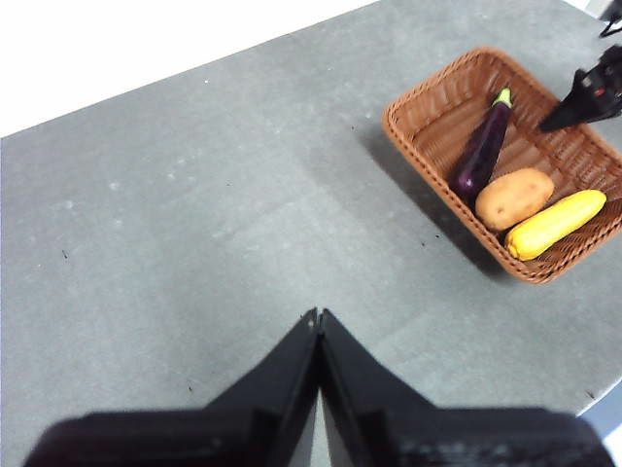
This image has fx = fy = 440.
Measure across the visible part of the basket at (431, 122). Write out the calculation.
True span ≈ 30.0 cm
Opposite edges: (437, 73), (595, 247)
Span in pixels = √((595 - 437)² + (247 - 73)²) = 235 px
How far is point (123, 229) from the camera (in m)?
0.61
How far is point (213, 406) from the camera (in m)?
0.08
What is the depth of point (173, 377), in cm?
49.5
